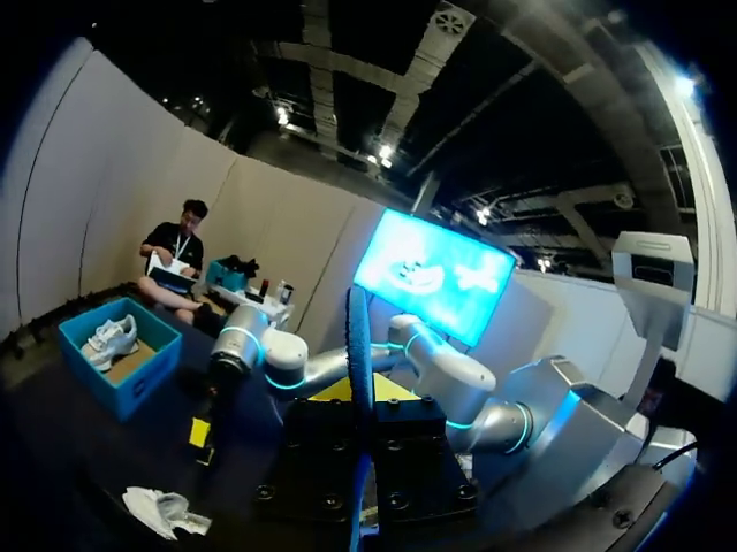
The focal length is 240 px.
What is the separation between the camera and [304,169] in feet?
20.464

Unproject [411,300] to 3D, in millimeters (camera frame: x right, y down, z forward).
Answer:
(318, 134, 1686)

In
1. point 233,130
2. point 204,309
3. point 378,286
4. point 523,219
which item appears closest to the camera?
point 204,309

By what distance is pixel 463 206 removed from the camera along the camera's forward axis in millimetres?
6082

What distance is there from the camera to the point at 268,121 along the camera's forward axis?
17.748 ft

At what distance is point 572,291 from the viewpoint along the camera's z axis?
1985 mm

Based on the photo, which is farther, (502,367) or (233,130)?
(233,130)

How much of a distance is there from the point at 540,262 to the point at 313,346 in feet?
22.957

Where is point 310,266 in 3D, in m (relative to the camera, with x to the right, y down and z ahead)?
(-0.518, -0.144, 2.215)

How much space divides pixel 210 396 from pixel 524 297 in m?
2.622

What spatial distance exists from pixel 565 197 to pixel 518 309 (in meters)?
3.953

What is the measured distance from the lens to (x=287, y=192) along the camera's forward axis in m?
2.258

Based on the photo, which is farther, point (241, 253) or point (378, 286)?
point (241, 253)

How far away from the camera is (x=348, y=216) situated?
2.186 metres

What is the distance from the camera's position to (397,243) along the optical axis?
69.99 inches

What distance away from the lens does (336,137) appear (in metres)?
5.604

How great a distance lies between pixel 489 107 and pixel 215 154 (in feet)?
13.545
